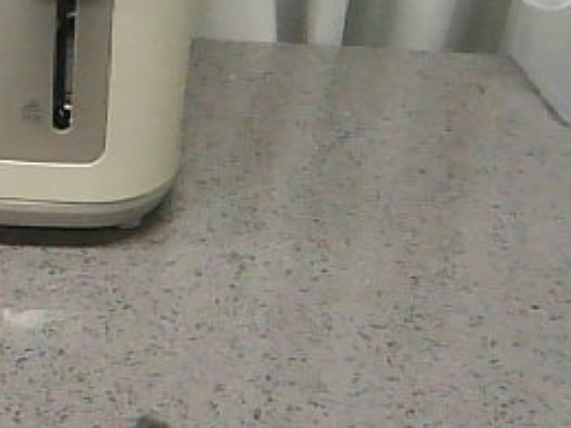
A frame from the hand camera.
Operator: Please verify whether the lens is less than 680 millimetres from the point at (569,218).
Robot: Yes.
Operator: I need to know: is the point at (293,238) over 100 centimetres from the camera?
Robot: No.
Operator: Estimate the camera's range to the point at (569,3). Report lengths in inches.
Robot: Around 23.9 inches.
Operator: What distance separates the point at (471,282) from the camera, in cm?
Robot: Close to 47.8 centimetres.
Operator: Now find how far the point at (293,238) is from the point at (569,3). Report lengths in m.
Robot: Around 0.222 metres, point to point.
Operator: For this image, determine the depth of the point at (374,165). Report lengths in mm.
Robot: It's 559 millimetres away.
